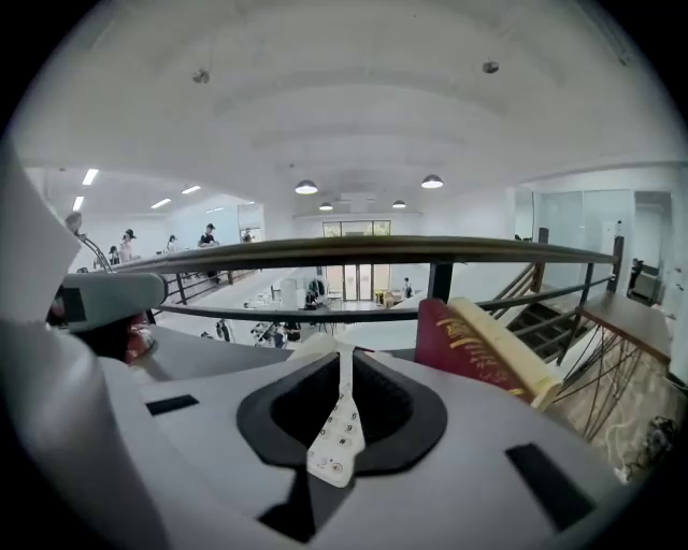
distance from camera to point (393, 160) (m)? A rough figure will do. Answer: That's 4.43 metres.
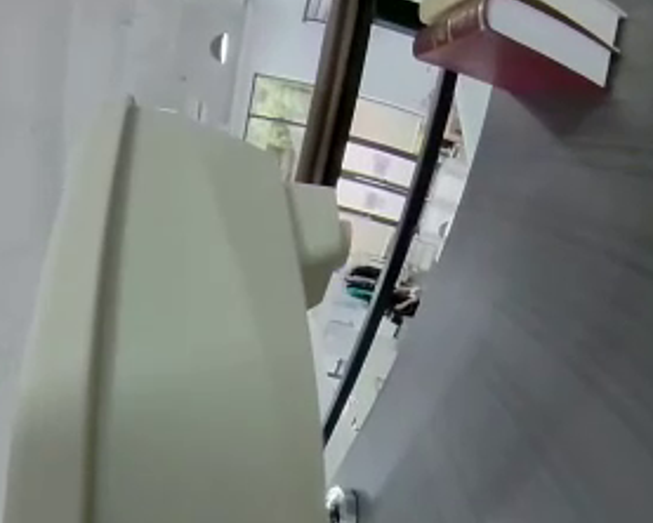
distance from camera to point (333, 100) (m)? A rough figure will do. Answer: That's 0.71 metres.
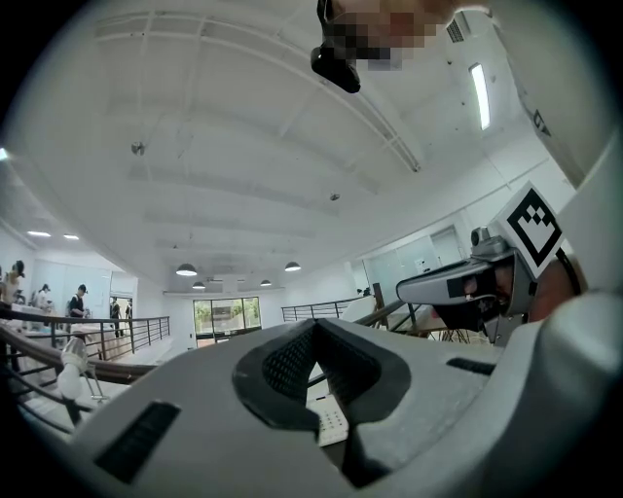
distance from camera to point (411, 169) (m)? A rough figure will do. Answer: That's 2.83 metres.
